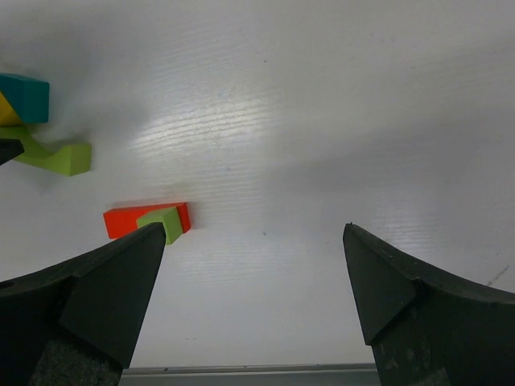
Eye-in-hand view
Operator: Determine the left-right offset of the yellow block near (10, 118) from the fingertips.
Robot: Left: 20.8 cm.
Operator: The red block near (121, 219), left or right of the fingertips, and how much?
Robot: Left: 12.2 cm.
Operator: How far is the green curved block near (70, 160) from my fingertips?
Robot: About 19.5 cm.
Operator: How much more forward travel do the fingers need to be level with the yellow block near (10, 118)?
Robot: About 13.1 cm.
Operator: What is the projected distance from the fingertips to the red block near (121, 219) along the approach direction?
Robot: About 7.7 cm.
